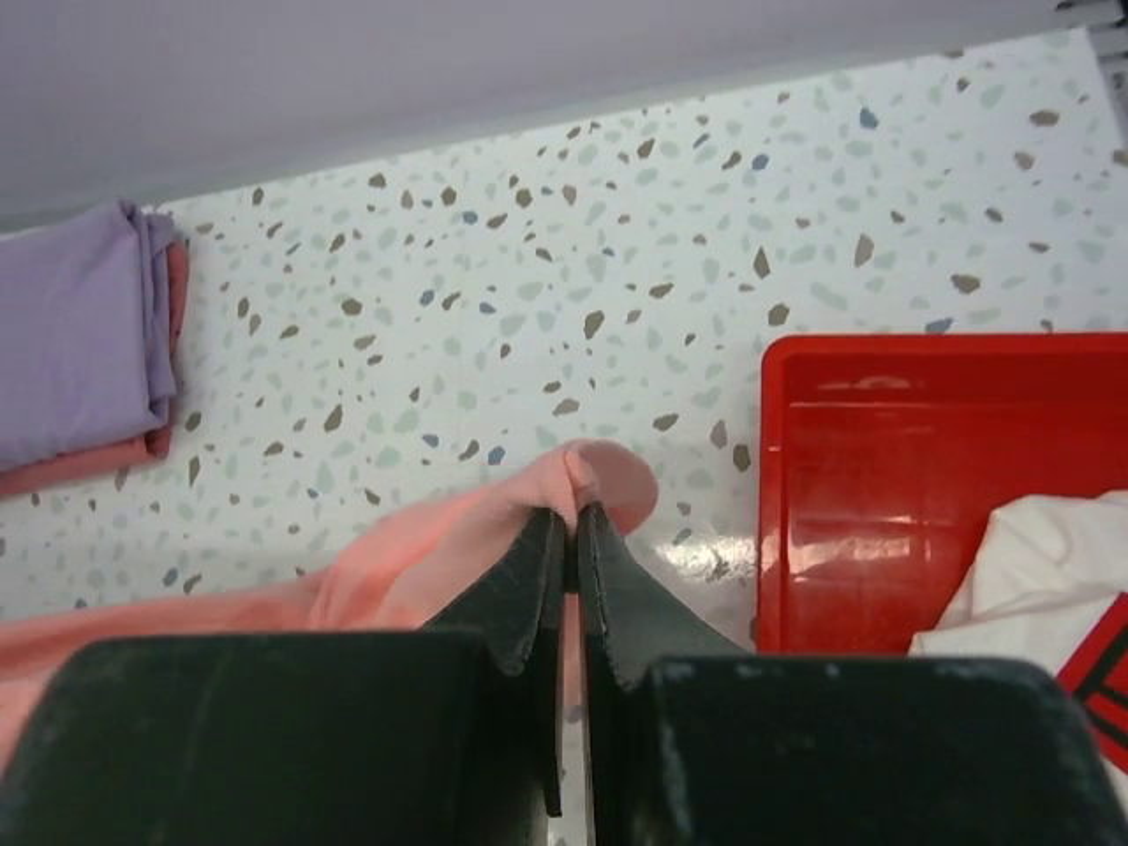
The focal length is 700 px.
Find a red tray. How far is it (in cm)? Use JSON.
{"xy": [894, 436], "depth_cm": 46.7}
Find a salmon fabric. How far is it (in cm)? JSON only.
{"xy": [147, 448], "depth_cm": 58.6}
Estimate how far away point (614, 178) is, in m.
0.58
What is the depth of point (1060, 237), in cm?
48.4
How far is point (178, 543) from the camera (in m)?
0.57
